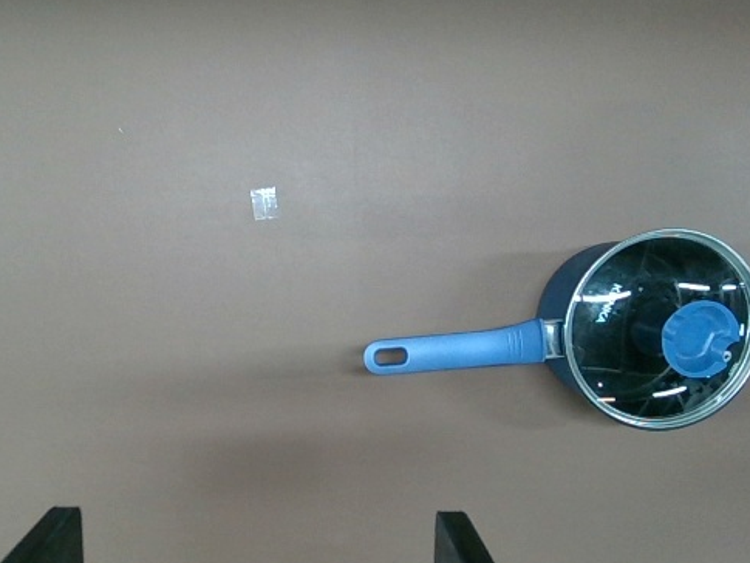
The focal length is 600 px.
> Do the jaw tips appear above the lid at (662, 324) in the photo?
No
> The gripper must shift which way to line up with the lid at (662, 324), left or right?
Right
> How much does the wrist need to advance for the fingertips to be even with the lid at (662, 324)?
Around 31.2cm
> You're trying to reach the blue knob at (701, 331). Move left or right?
Right
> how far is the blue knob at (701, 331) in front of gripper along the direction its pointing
Around 30.0cm
